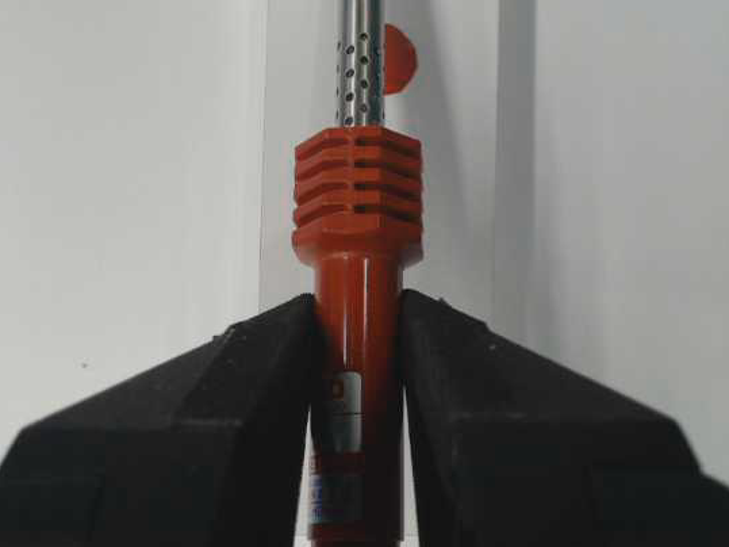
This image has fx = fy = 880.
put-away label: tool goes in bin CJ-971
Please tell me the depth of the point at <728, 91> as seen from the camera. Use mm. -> about 232 mm
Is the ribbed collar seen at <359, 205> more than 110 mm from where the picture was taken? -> yes
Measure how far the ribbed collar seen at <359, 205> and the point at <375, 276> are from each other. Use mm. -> about 13 mm
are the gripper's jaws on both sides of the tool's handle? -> yes, one on each side
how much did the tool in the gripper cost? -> can't tell from the photo
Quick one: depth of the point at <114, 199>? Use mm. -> about 222 mm
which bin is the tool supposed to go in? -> bin CJ-971
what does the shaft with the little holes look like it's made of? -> shiny metal
